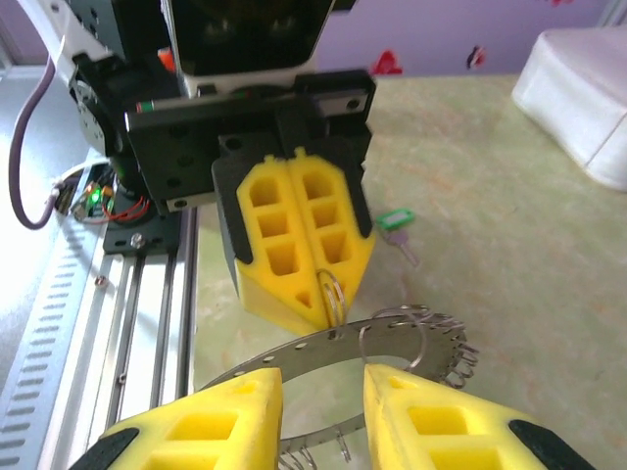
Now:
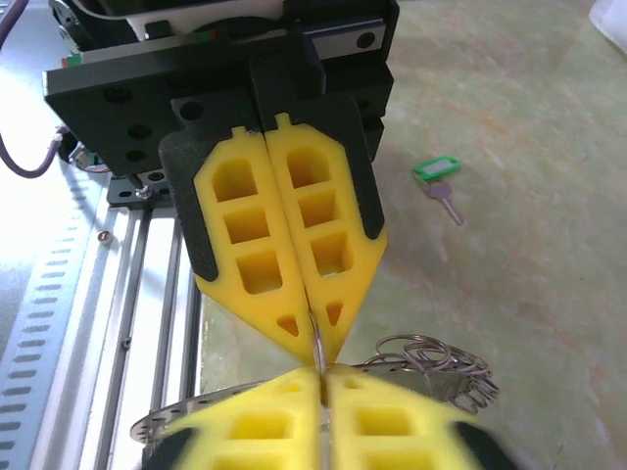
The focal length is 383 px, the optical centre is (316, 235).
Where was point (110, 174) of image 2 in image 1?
[105, 225]
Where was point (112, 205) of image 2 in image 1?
[107, 252]
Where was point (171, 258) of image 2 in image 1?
[163, 301]
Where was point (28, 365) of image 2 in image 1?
[27, 403]
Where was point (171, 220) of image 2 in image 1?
[162, 267]
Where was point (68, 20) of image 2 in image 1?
[85, 98]
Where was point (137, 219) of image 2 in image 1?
[131, 266]
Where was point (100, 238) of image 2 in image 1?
[96, 283]
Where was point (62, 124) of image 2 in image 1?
[59, 181]
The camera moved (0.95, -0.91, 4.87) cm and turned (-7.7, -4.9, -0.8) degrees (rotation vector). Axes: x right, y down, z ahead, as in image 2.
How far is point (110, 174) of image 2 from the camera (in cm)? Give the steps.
Match in image 1: (105, 225)
Lens distortion: small
Without the rotation = (105, 225) rotated by (7.7, 4.9, 0.8) degrees = (144, 172)
Disparity in x = 144 - 110 = 34 px
Pixels from centre = 144 - 316 = -172 px
Depth = (focal length * move right - pixels from centre * move ahead) / disparity = (383 * 0.95 - (-172) * 4.87) / 34 = (363.85 - (-837.64)) / 34 = 1201.49 / 34 = 35.3 cm
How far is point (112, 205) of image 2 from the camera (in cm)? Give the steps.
Match in image 1: (107, 252)
Lens distortion: small
Without the rotation = (107, 252) rotated by (7.7, 4.9, 0.8) degrees = (147, 198)
Disparity in x = 147 - 112 = 35 px
Pixels from centre = 147 - 316 = -169 px
Depth = (focal length * move right - pixels from centre * move ahead) / disparity = (383 * 0.95 - (-169) * 4.87) / 35 = (363.85 - (-823.03)) / 35 = 1186.88 / 35 = 33.9 cm
